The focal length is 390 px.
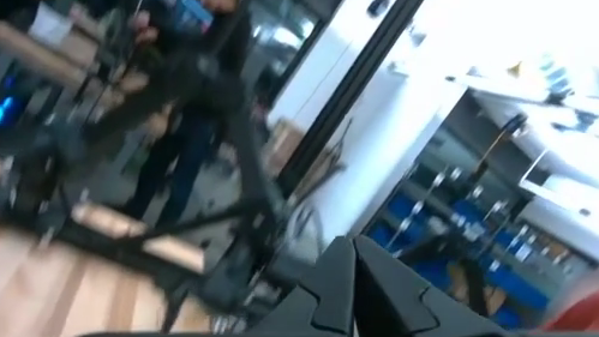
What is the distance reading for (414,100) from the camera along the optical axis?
349.1cm

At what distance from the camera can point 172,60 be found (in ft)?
1.942

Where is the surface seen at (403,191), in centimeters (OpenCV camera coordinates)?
(99.5, 21.9, 364.8)

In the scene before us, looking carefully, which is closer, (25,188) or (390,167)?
(25,188)

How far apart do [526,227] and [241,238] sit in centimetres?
418.3

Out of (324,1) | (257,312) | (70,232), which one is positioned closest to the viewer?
(257,312)

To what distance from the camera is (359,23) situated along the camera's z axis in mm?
3447

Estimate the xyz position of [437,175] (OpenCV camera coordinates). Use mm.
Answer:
(1396, 74, 3863)

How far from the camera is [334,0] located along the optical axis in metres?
3.447

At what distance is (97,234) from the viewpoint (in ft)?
2.252

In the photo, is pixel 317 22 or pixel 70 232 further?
pixel 317 22

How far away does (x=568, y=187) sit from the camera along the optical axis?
384.0 centimetres

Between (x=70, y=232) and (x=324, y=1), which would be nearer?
(x=70, y=232)

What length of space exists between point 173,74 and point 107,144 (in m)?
0.161

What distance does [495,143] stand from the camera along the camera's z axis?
12.650 ft

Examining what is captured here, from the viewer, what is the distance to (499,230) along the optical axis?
3948 millimetres

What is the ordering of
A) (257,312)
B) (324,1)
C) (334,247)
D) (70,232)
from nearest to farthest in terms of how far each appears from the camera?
(334,247) → (257,312) → (70,232) → (324,1)

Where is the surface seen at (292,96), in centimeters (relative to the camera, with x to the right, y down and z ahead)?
(-5.8, -63.9, 352.6)

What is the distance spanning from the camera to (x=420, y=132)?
353.2 centimetres

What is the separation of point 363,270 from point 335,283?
0.012 m

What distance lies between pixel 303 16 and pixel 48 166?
10.295ft

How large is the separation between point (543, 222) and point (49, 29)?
14.289 feet

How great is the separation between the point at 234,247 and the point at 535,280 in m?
4.356
